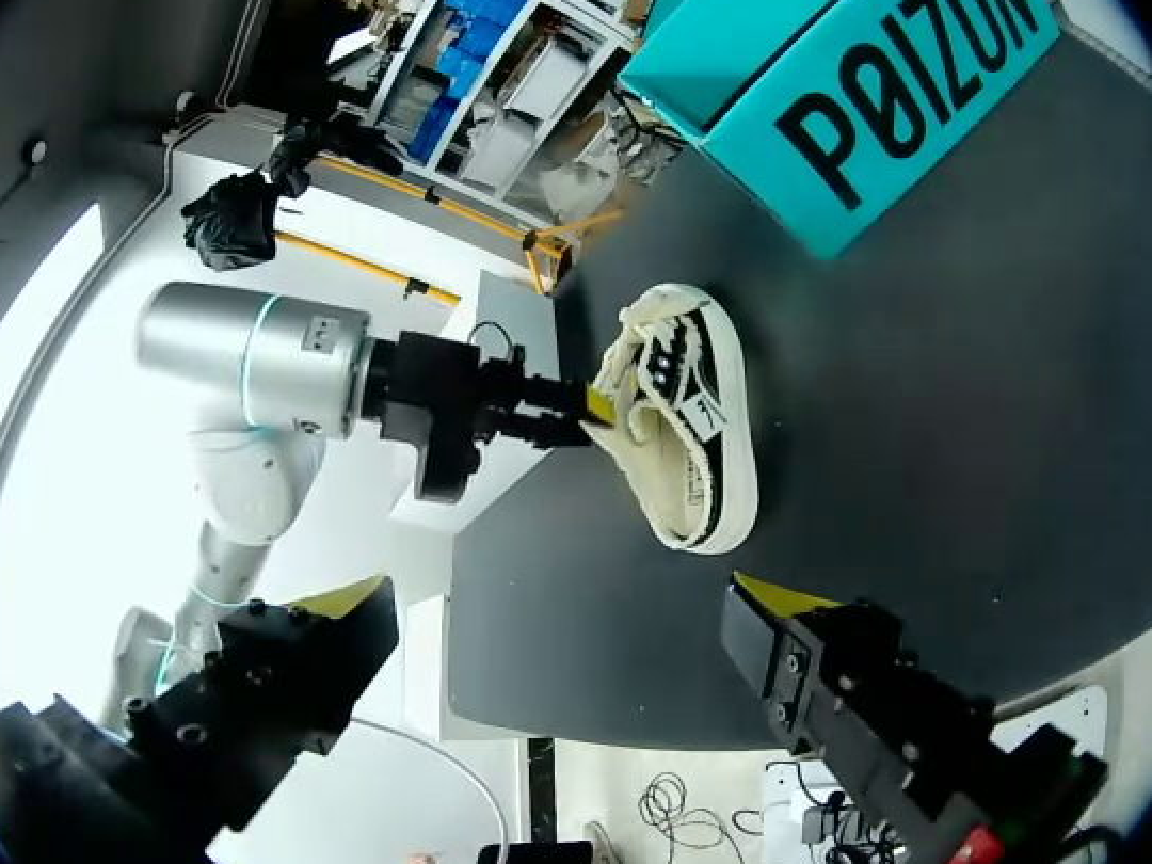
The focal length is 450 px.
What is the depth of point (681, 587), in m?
0.35
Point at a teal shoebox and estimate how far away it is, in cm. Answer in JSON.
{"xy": [777, 80], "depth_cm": 18.6}
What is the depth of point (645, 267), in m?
0.54
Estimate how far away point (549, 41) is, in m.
1.50
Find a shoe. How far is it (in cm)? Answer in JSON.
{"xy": [673, 376], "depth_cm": 32.9}
